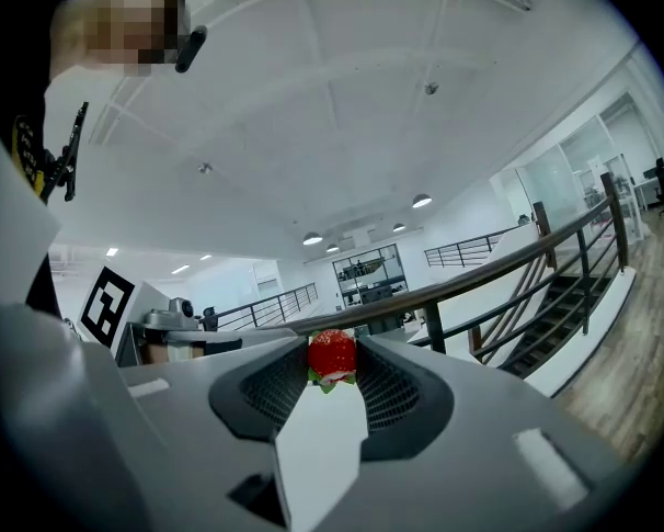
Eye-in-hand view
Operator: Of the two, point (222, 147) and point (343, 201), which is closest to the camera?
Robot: Point (222, 147).
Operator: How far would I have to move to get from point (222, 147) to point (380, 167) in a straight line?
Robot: 3.78 m.
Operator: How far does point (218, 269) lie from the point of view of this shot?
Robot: 6.30 m.
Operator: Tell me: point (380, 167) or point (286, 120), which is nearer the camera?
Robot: Point (286, 120).
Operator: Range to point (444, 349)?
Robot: 0.62 m.
